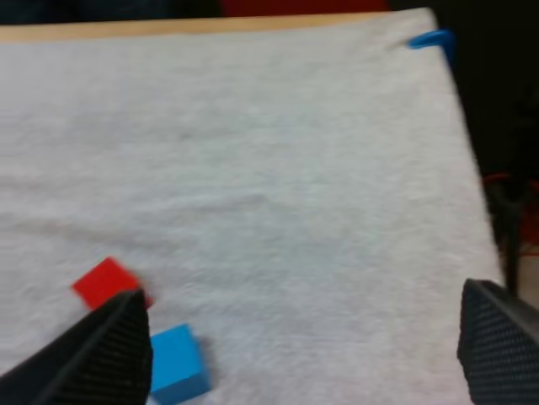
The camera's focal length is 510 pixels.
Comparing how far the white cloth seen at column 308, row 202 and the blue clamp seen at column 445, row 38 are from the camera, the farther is the blue clamp.
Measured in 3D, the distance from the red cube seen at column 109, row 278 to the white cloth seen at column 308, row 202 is 188 millimeters.
